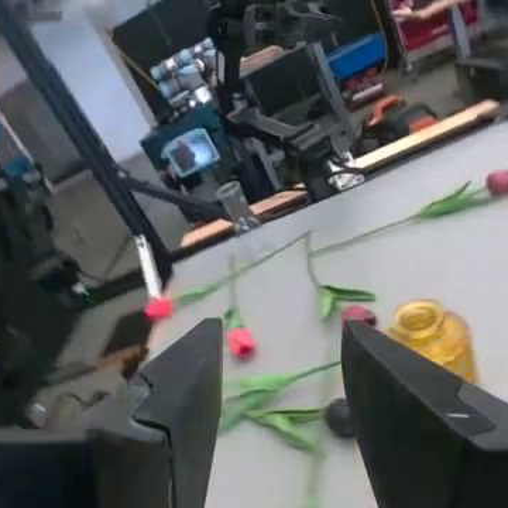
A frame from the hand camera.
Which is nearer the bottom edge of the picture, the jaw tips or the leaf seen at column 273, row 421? The leaf seen at column 273, row 421 is closer to the bottom edge than the jaw tips.
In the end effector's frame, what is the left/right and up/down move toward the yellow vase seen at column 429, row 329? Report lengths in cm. It's 14.4 cm to the right and 13.2 cm down.
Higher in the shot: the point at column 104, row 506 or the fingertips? In the shot, the fingertips appear higher than the point at column 104, row 506.
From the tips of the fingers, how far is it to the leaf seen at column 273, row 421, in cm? I estimate 41.0 cm.
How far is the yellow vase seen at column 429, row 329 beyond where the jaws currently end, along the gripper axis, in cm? Approx. 23.5 cm.
